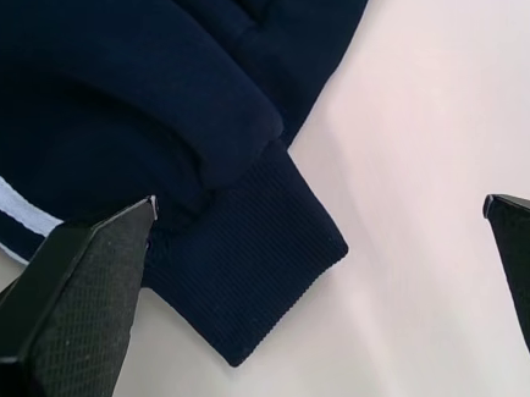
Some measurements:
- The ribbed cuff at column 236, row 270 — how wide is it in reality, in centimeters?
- 3.9 centimeters
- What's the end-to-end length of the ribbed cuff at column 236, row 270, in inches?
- 2.1 inches
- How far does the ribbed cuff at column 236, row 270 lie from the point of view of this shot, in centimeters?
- 14.6 centimeters
